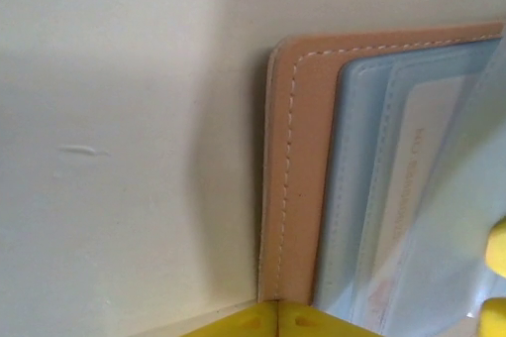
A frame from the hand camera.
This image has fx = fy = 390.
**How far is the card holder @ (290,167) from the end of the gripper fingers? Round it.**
about 4cm

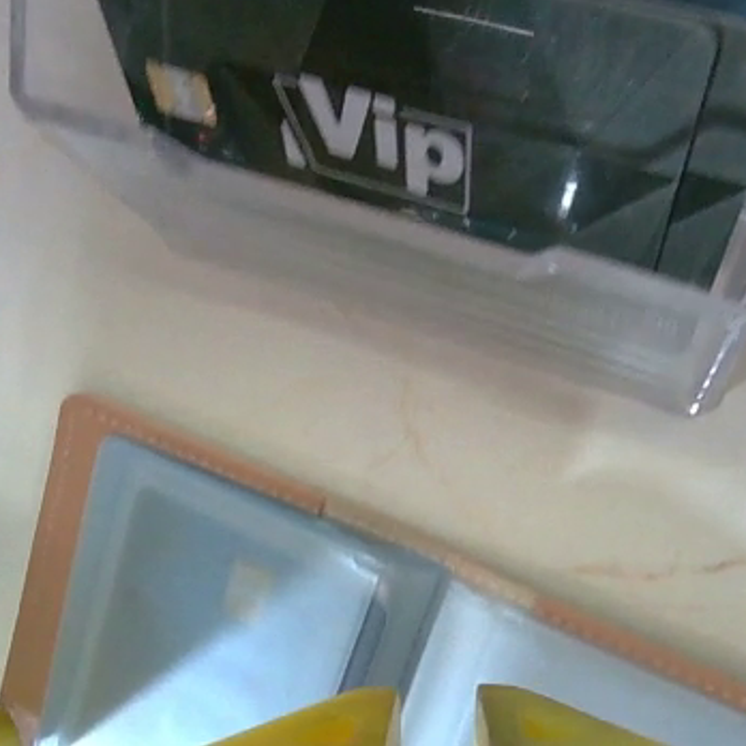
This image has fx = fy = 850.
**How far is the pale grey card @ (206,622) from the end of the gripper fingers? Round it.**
about 8cm

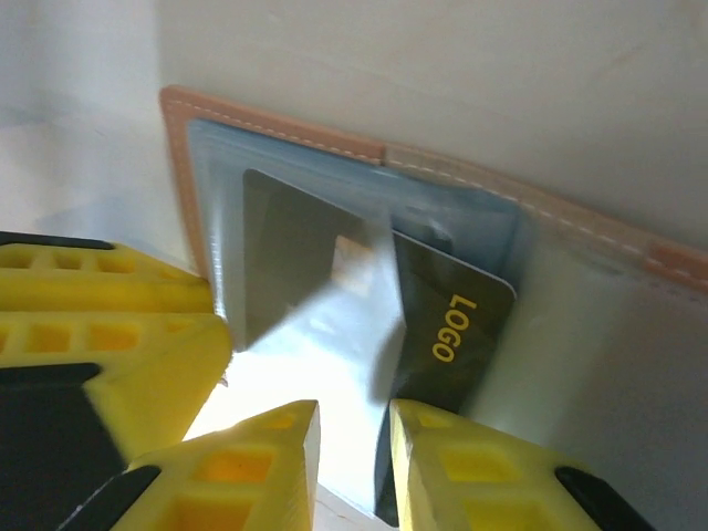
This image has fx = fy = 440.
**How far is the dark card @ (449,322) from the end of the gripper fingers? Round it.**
about 3cm

